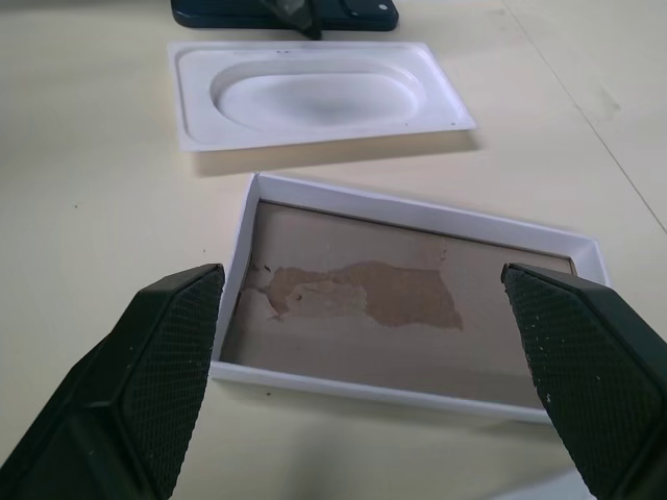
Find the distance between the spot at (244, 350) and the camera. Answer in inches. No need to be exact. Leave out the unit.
7

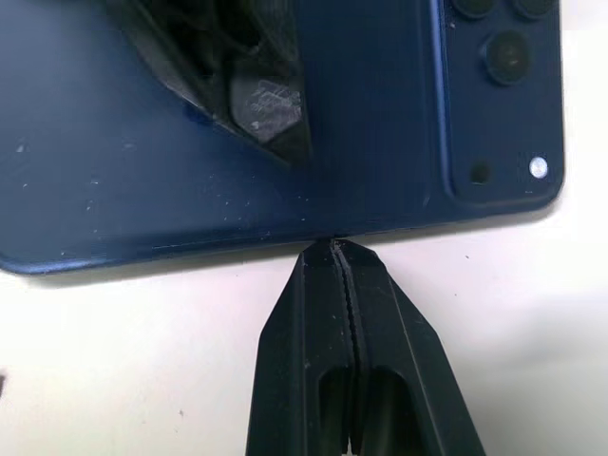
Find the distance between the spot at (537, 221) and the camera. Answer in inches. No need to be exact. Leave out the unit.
5

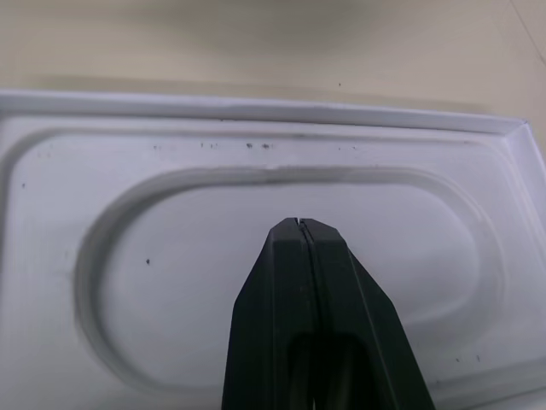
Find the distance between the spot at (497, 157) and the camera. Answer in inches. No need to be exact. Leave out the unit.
5

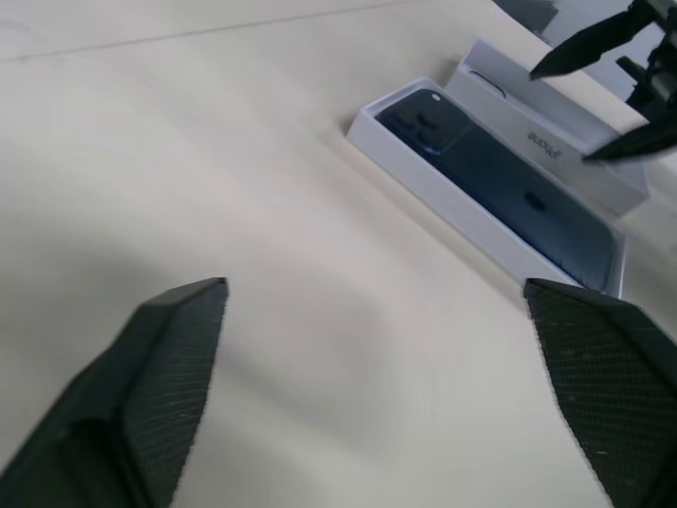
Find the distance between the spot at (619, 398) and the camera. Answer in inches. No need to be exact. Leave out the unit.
3

